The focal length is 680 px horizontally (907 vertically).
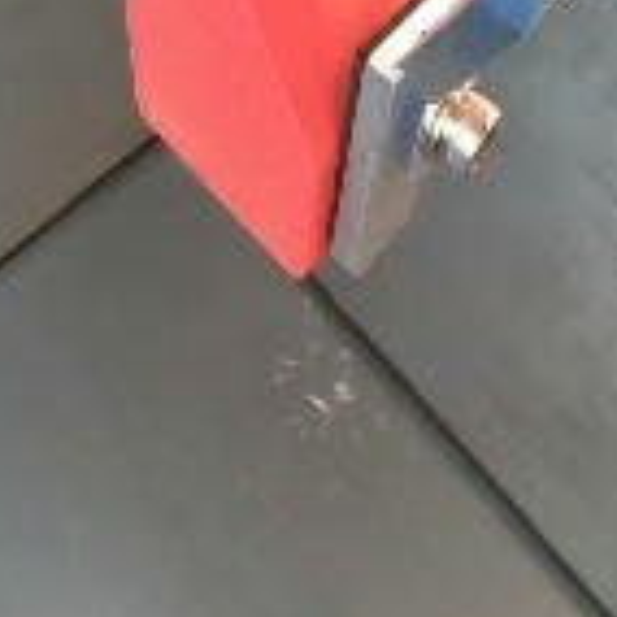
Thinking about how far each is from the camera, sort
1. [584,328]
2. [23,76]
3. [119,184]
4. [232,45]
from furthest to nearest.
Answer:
1. [119,184]
2. [23,76]
3. [584,328]
4. [232,45]

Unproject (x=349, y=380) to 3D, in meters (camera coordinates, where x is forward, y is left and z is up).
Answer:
(0.394, -0.022, -0.030)

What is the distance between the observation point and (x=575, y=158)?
1.157 feet

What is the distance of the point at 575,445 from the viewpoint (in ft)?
1.16

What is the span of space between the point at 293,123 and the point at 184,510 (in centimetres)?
26.0

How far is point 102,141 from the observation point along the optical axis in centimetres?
41.9

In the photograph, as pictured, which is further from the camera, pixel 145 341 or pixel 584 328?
pixel 145 341

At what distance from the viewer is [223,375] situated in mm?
384

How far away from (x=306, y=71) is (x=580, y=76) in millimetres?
274

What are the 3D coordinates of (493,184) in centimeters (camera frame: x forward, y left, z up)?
(36.8, -9.5, 4.9)

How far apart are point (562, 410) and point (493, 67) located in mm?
136

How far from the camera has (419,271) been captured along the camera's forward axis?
384 millimetres

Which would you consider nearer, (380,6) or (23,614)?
(380,6)

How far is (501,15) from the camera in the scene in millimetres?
103

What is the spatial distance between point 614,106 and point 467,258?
3.46 inches

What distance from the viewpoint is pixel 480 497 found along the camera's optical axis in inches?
14.77

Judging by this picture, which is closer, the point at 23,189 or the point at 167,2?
the point at 167,2

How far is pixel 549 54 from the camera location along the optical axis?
357 millimetres

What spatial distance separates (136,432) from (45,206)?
4.93 inches

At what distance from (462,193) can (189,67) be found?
0.869ft

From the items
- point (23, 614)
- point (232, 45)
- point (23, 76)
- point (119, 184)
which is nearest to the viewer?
point (232, 45)

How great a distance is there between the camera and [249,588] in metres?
0.34

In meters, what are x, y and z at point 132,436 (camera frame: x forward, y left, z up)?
(0.361, 0.095, -0.052)
